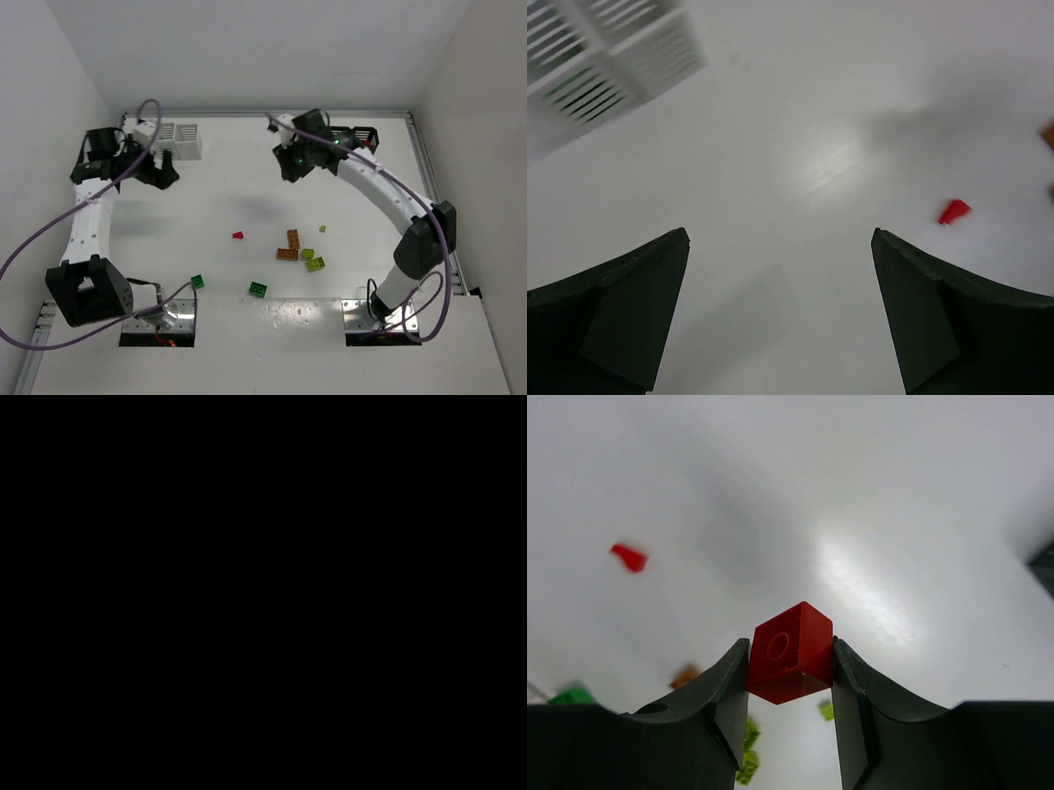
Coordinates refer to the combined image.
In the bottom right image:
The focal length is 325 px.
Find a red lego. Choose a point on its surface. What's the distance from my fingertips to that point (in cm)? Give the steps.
Where the fingertips would meet: pixel (789, 643), depth ≈ 14.9 cm
Red lego: pixel (788, 663), depth ≈ 12.2 cm
Forward = object depth − fingertip depth = 12.2 − 14.9 = -2.7 cm
Right of the fingertips ≈ 0.0 cm
Down from the fingertips ≈ 0.3 cm
Total distance = √(forward² + right² + down²) = √((-2.7)² + 0.0² + 0.3²) = 2.7 cm
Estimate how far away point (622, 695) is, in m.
0.365
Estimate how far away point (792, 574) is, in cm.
34.1
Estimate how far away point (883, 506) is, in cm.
32.9
